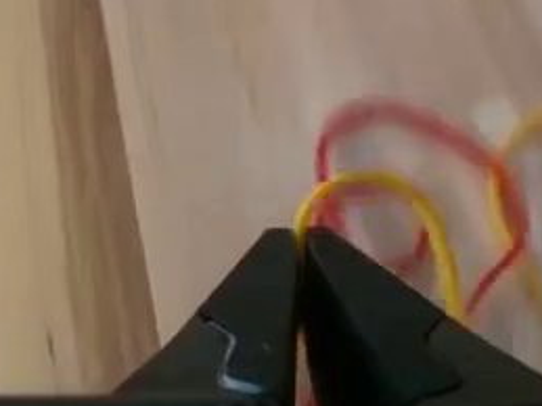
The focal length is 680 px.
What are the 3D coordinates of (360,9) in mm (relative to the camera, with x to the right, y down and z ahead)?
(21, -46, 157)

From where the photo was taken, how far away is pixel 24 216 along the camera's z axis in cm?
15.4

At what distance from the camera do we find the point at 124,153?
15.5 cm

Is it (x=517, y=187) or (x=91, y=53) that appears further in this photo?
(x=91, y=53)

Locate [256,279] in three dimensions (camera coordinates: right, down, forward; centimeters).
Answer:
(-0.2, 0.9, 8.5)

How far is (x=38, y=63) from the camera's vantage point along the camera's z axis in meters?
0.166

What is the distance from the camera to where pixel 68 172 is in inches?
6.12

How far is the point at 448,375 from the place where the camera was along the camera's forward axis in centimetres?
6.4

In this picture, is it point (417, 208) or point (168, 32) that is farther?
point (168, 32)

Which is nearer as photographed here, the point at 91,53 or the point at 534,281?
the point at 534,281

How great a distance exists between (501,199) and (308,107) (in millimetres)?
45

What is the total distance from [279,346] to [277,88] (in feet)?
0.309

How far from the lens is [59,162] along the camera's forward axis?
0.514 feet

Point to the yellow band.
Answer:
(312, 199)

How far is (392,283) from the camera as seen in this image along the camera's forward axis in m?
0.085

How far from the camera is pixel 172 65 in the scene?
0.160m

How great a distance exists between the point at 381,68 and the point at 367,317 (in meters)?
0.088
